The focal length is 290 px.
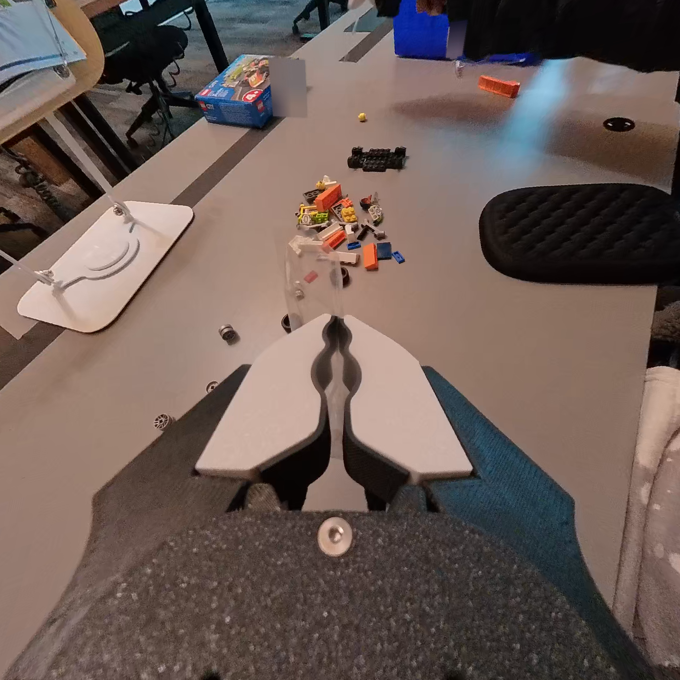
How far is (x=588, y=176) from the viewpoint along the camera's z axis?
0.34 meters

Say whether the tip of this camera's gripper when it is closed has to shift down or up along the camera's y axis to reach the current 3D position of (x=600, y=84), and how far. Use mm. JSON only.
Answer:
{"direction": "up", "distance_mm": 378}

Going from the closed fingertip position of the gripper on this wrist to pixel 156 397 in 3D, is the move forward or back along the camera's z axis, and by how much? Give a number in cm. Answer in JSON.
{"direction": "forward", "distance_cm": 14.2}

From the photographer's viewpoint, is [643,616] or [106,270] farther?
[106,270]

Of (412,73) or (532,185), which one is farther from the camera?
(412,73)

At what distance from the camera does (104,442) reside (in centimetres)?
27.0

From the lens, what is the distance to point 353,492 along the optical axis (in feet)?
0.72

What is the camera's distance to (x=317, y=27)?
2.77 meters

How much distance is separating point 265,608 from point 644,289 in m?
0.38

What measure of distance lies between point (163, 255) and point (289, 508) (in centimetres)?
35.5

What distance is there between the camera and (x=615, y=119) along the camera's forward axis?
38.6 centimetres

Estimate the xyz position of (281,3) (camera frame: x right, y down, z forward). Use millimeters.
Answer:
(-687, -3947, 3342)

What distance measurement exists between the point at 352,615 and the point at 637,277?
364 mm

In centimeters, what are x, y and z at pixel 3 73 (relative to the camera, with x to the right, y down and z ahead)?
(-29.0, -23.0, 24.6)

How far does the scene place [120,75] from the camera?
1.78 metres

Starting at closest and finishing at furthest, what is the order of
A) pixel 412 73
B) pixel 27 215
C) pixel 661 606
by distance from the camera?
1. pixel 661 606
2. pixel 412 73
3. pixel 27 215

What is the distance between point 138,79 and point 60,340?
2.42 meters

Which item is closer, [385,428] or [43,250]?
[385,428]

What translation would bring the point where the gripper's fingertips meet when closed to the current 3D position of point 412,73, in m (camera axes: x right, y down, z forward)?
(0.140, -0.500, 0.402)

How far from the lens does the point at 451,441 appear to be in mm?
71

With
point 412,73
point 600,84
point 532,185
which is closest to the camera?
point 532,185

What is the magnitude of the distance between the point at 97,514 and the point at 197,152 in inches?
22.23

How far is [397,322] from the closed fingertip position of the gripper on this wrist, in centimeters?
15.5

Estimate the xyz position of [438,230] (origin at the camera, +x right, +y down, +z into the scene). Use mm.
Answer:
(117, -131, 339)

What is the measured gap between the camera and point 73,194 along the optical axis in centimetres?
191.9

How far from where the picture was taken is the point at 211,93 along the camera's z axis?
0.52 meters

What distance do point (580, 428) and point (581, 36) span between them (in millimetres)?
414
